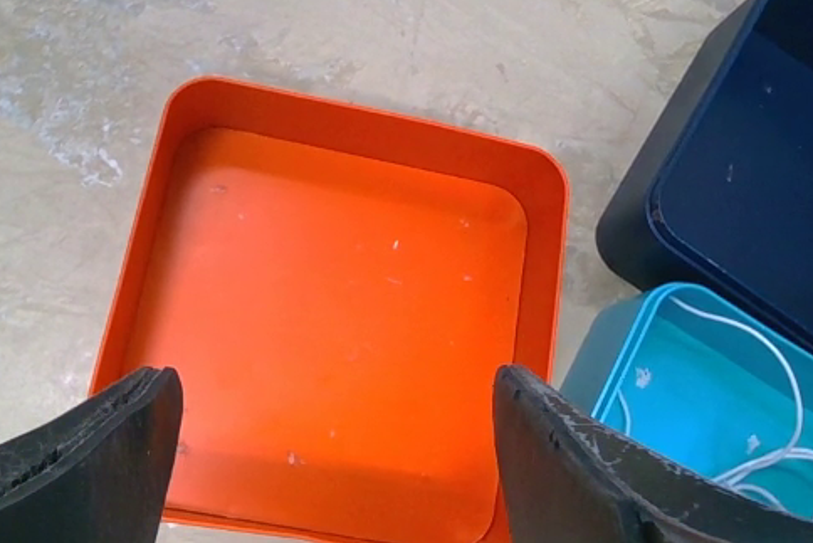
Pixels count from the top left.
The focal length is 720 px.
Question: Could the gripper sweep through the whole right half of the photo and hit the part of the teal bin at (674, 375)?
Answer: yes

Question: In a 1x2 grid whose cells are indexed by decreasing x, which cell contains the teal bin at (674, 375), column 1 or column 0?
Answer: column 0

